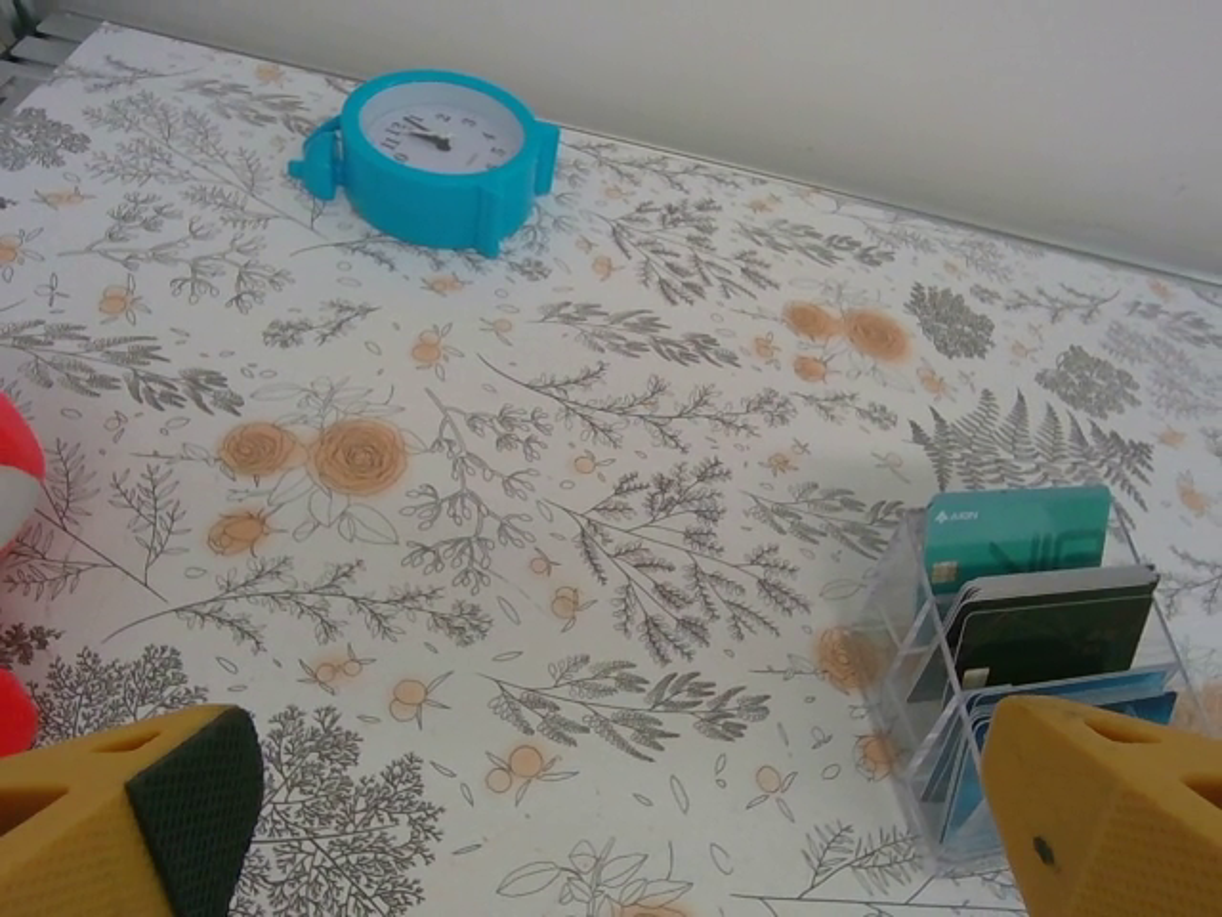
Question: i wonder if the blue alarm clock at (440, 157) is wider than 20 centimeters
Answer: no

